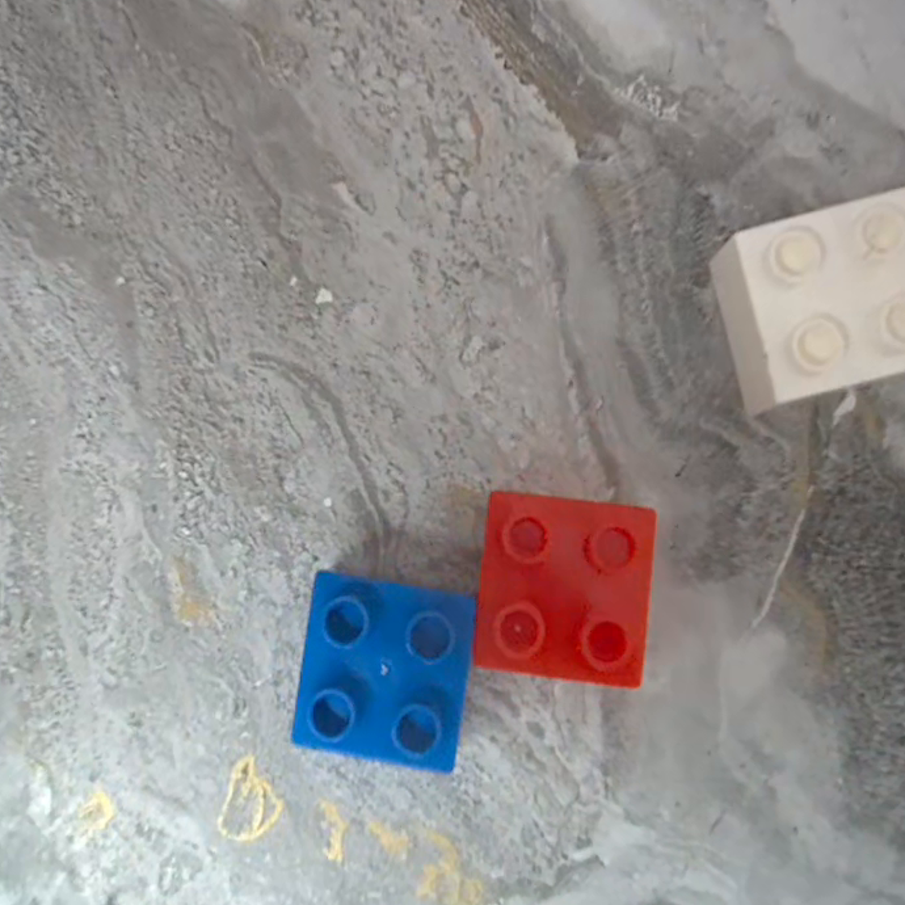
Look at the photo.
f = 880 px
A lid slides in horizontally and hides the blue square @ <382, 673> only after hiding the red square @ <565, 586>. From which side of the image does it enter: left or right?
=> right
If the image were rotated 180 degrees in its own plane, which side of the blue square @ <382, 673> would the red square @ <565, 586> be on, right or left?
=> left
